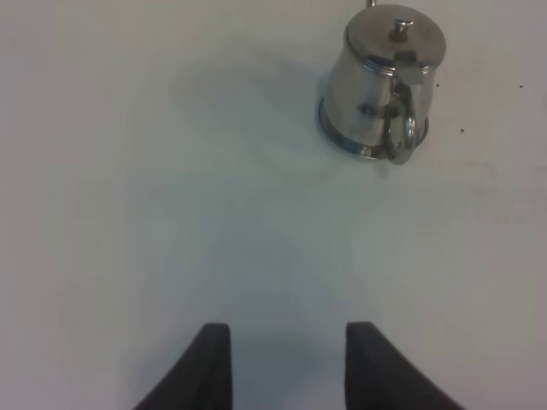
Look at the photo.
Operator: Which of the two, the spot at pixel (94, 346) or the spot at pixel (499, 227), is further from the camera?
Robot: spot at pixel (499, 227)
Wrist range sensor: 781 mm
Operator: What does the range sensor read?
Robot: The range sensor reads 781 mm.
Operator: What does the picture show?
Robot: A shiny metal pot with a lid and handle stands on a pale surface, with two dark gripper fingers at the bottom edge.
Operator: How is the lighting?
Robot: The lighting is dim and soft, with faint shadows on the pale surface.
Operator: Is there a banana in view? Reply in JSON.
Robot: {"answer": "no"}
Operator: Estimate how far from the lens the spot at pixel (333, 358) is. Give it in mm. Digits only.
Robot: 336
